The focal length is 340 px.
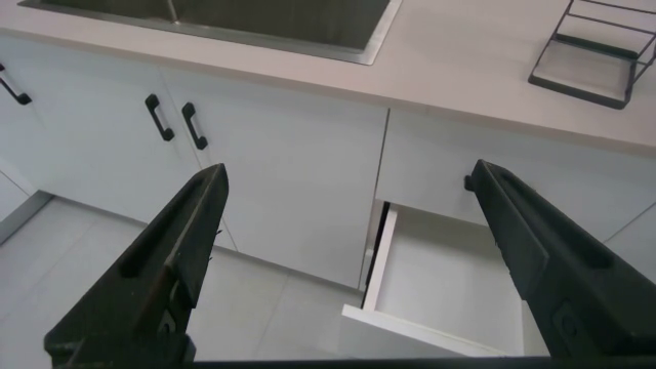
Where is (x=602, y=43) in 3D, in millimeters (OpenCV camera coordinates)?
(448, -232, 532)

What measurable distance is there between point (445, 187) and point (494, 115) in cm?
16.6

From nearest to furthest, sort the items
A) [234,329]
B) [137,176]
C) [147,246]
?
[147,246] → [137,176] → [234,329]

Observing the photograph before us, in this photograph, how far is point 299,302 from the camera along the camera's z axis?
1.057 meters

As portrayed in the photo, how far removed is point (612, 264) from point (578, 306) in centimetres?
1.4

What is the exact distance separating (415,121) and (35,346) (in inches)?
49.67

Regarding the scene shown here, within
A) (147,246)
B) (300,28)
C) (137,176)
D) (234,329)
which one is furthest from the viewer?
(234,329)

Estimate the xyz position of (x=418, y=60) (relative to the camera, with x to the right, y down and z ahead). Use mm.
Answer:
(144, -195, 515)

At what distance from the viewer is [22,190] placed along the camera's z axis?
3.843ft

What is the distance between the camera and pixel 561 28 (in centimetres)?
56.9

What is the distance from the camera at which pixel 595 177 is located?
461 mm

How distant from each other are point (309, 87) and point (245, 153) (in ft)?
0.791

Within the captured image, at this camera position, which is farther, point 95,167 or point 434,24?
point 95,167

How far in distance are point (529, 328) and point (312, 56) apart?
0.628 m

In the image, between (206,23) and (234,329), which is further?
(234,329)

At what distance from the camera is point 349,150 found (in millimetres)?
569

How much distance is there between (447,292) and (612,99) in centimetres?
45.0

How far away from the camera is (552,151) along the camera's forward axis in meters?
0.448

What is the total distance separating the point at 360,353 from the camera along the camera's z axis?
1.993 feet

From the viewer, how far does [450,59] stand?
0.521 meters

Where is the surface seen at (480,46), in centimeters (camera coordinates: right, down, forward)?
(25.6, -23.2, 54.8)

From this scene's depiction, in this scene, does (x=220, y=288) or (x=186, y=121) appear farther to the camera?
(x=220, y=288)

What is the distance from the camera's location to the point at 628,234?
1.706ft
